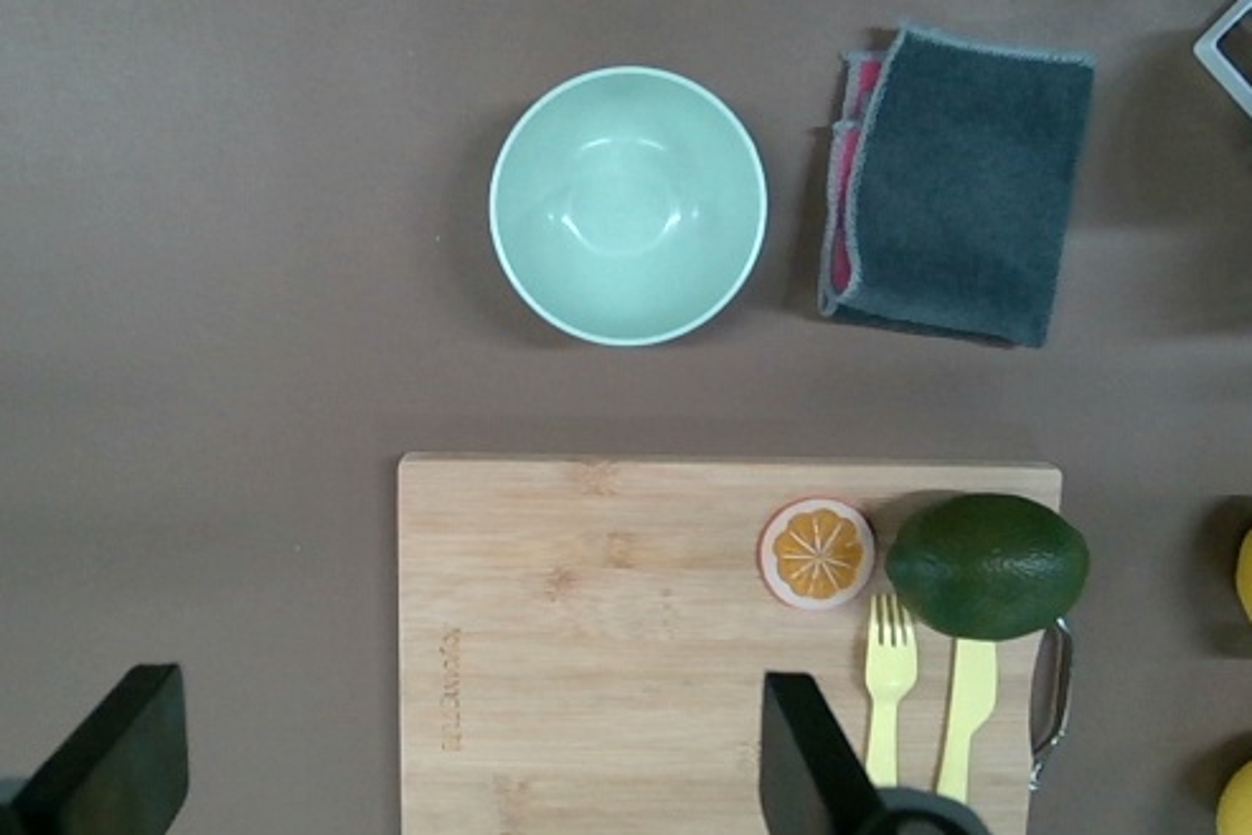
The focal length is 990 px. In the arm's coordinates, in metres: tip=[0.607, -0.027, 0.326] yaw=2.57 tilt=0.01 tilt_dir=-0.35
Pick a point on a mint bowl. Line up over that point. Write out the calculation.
Mint bowl: at (628, 184)
Spot straight below the gripper: (524, 382)
Gap right in the picture ≈ 0.050 m
Gap up in the picture ≈ 0.095 m
Picture right, in the arm's axes = (cos(yaw), sin(yaw)) = (cos(2.57), sin(2.57)) = (-0.841, 0.541)
Picture up, in the arm's axes = (-sin(yaw), cos(yaw)) = (-0.541, -0.841)
Move = gap right * picture right + gap up * picture up = 0.050 * (-0.841, 0.541) + 0.095 * (-0.541, -0.841) = (-0.093, -0.053) m
Target = tip + move = (0.607, -0.027) + (-0.093, -0.053) = (0.514, -0.080) m
Length of the move = sqrt((-0.093)^2 + (-0.053)^2) = 0.107 m
Lined up to begin with (within 0.02 m)? 0.107 >= 0.02, so no
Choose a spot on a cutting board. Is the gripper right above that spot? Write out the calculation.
Cutting board: at (595, 628)
Spot straight below the gripper: (524, 382)
Gap right in the picture ≈ 0.033 m
Gap up in the picture ≈ -0.125 m
Picture right, in the arm's axes = (cos(yaw), sin(yaw)) = (cos(2.57), sin(2.57)) = (-0.841, 0.541)
Picture up, in the arm's axes = (-sin(yaw), cos(yaw)) = (-0.541, -0.841)
Move = gap right * picture right + gap up * picture up = 0.033 * (-0.841, 0.541) + (-0.125) * (-0.541, -0.841) = (0.040, 0.123) m
Target = tip + move = (0.607, -0.027) + (0.040, 0.123) = (0.647, 0.096) m
Length of the move = sqrt(0.040^2 + 0.123^2) = 0.129 m
Lined up (within 0.02 m)? 0.129 >= 0.02, so no
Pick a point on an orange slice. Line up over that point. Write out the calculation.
Orange slice: at (813, 552)
Spot straight below the gripper: (524, 382)
Gap right in the picture ≈ 0.141 m
Gap up in the picture ≈ -0.086 m
Picture right, in the arm's axes = (cos(yaw), sin(yaw)) = (cos(2.57), sin(2.57)) = (-0.841, 0.541)
Picture up, in the arm's axes = (-sin(yaw), cos(yaw)) = (-0.541, -0.841)
Move = gap right * picture right + gap up * picture up = 0.141 * (-0.841, 0.541) + (-0.086) * (-0.541, -0.841) = (-0.072, 0.149) m
Target = tip + move = (0.607, -0.027) + (-0.072, 0.149) = (0.535, 0.122) m
Length of the move = sqrt((-0.072)^2 + 0.149^2) = 0.165 m
Lined up to begin with (within 0.02 m)? 0.165 >= 0.02, so no
